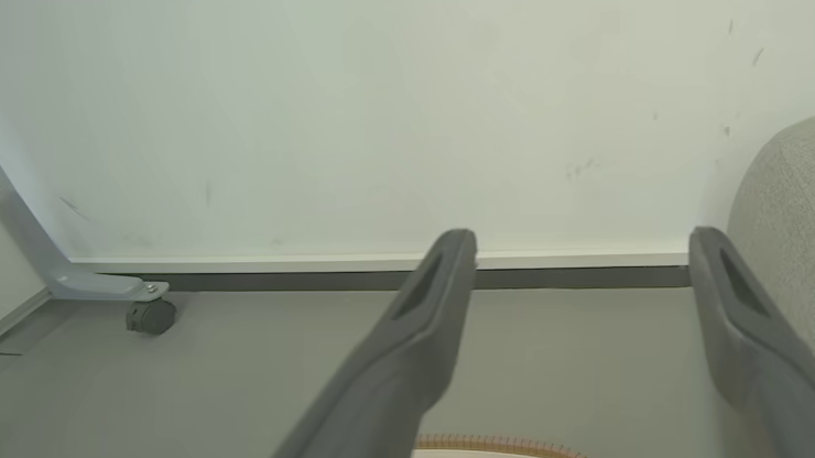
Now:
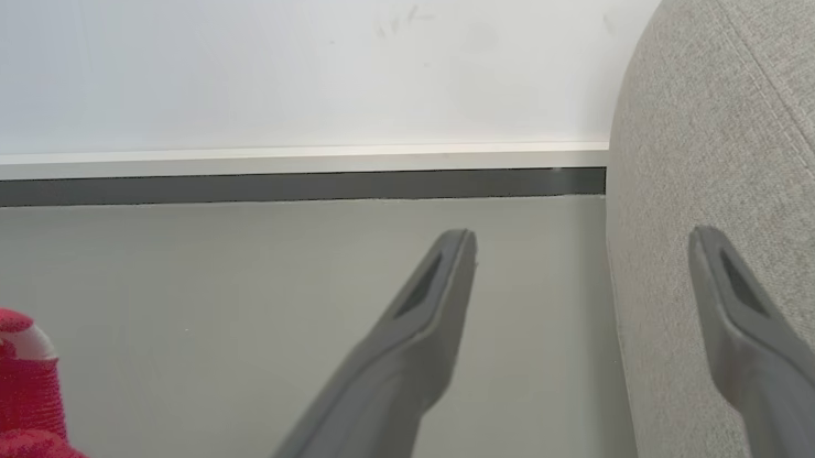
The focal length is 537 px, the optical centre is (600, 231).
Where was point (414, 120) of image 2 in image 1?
[586, 232]
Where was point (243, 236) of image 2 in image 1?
[466, 312]
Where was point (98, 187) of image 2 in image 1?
[372, 278]
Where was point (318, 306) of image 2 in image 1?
[520, 359]
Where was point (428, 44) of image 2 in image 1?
[600, 183]
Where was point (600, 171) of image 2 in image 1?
hidden
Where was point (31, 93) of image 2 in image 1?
[348, 217]
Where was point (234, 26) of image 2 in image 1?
[482, 176]
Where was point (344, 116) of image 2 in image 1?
[540, 230]
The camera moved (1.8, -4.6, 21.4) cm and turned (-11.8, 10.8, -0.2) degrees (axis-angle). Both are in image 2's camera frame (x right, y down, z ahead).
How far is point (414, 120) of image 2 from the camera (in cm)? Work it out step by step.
Same point in image 1: (586, 232)
Lens distortion: small
Without the rotation = (586, 232) rotated by (11.8, -10.8, 0.2) degrees = (481, 118)
Shift in x = 481 − 414 = 67 px
Pixels from centre = 481 − 600 = -119 px
Depth = (focal length × move right − pixels from centre × move ahead) / shift = (537 × 1.8 − (-119) × 21.4) / 67 = (966.6 − (-2546.6)) / 67 = 3513.2 / 67 = 52.4 cm
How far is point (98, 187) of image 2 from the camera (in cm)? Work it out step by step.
Same point in image 1: (372, 278)
Lens distortion: too large to triangulate
Depth by eye ≈ 55.0 cm
